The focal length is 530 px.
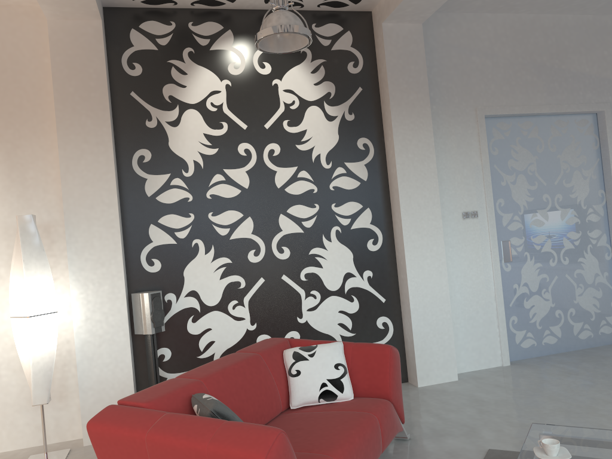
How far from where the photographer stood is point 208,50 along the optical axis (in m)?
4.62

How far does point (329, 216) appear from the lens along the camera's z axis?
4.82 metres

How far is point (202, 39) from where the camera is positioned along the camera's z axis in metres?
4.61

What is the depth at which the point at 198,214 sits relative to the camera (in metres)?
4.53

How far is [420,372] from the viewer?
187 inches

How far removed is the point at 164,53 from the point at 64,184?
1.39 metres

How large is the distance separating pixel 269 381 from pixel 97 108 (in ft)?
8.35

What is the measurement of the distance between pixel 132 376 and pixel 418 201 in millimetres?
2848

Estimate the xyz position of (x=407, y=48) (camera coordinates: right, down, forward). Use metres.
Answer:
(0.94, -1.66, 4.86)

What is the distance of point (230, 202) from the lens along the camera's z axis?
4604mm

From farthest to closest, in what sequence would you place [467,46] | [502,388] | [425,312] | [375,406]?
[467,46] → [425,312] → [502,388] → [375,406]

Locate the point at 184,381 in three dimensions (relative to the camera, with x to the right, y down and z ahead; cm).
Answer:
(-63, 79, 275)

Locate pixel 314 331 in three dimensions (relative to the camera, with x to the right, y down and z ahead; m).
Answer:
(0.08, 0.91, 4.74)

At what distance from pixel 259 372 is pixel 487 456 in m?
1.46

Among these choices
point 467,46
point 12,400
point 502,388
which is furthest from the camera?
point 467,46

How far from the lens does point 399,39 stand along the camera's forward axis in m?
4.85

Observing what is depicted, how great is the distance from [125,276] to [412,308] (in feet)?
8.14

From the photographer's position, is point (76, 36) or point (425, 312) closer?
point (76, 36)

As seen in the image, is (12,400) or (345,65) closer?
(12,400)

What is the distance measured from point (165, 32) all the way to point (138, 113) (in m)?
0.75

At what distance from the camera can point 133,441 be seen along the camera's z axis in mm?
2206

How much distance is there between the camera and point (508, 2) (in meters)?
5.10

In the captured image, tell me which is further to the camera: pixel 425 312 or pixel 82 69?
pixel 425 312
